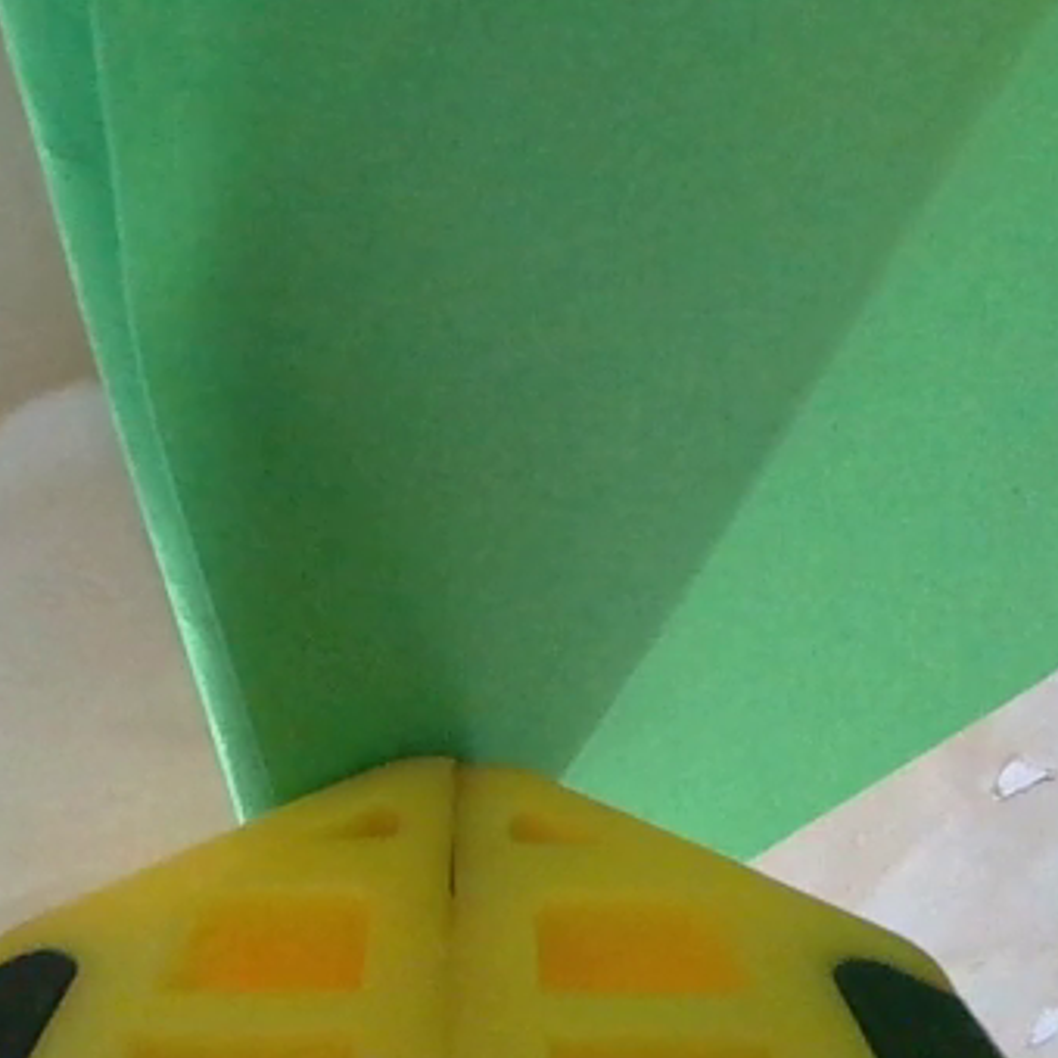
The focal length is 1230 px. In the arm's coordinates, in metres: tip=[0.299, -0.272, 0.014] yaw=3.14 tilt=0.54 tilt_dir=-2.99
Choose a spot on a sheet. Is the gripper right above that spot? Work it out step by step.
Sheet: pixel (651, 247)
Going straight down, the gripper lands at: (445, 818)
Gap right in the image ≈ 0.015 m
Gap up in the image ≈ 0.044 m
Image right, in the arm's axes = (cos(yaw), sin(yaw)) = (cos(3.14), sin(3.14)) = (-1.000, 0.002)
Image up, in the arm's axes = (-sin(yaw), cos(yaw)) = (-0.002, -1.000)
Move = gap right · image right + gap up · image up = 0.015 · (-1.000, 0.002) + 0.044 · (-0.002, -1.000) = (-0.015, -0.044) m
New position = tip + move = (0.299, -0.272) + (-0.015, -0.044) = (0.284, -0.316) m
Distance to move = √((-0.015)² + (-0.044)²) = 0.046 m
Lined up (within 0.02 m)? 0.046 ≥ 0.02, so no
